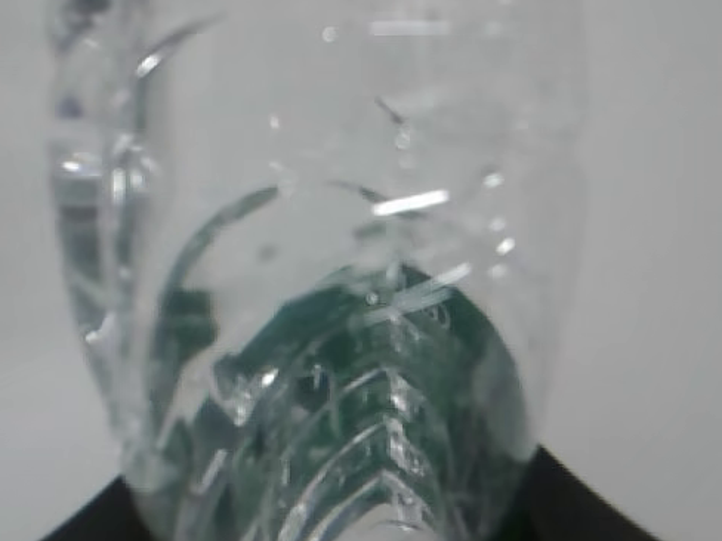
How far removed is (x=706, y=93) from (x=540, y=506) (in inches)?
12.78

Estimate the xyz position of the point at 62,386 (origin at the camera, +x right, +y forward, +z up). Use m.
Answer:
(-0.139, 0.337, -0.054)

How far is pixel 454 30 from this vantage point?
35.1 cm

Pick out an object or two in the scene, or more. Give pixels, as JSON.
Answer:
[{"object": "bottle", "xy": [311, 280]}]

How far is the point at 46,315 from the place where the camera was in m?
0.320

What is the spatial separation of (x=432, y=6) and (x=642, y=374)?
0.211 metres

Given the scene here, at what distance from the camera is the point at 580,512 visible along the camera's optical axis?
0.082m

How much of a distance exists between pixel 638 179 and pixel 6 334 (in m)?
0.298

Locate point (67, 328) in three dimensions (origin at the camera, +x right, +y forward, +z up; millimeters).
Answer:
(-135, 332, -27)

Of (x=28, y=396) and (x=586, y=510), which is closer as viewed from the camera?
(x=586, y=510)

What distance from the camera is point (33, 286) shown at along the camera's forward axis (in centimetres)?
31.0

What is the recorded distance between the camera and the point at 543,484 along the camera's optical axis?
88mm

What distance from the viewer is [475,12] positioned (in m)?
0.350

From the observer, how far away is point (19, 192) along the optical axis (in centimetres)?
29.7

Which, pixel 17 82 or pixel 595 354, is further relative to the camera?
pixel 595 354

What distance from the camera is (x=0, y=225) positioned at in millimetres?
292

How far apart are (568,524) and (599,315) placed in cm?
30.3
